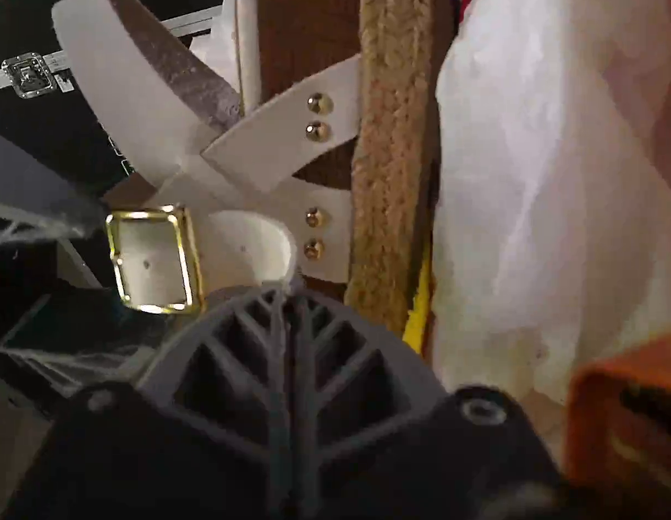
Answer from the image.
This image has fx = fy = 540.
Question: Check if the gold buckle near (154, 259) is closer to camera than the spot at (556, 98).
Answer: Nope

